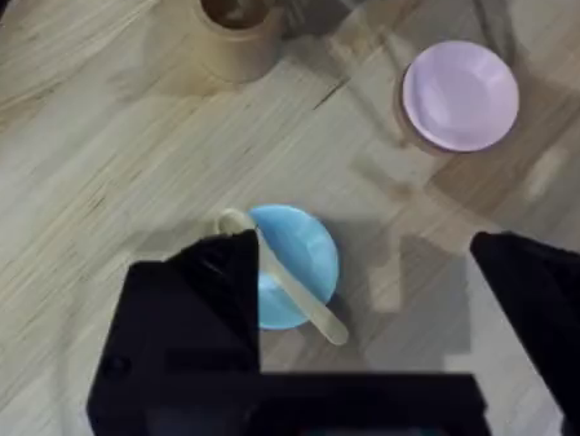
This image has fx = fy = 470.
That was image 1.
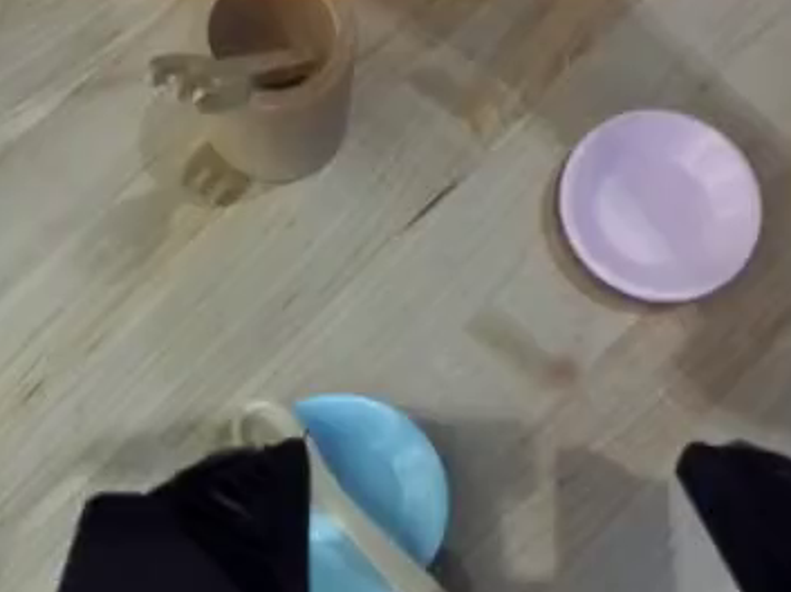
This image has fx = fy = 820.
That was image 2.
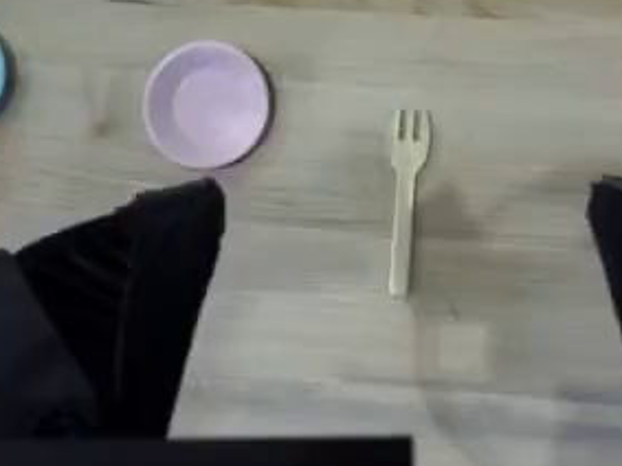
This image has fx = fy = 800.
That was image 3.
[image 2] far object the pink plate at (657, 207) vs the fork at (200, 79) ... the pink plate
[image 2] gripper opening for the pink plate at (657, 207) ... 8.0 cm
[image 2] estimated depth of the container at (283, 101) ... 27.6 cm
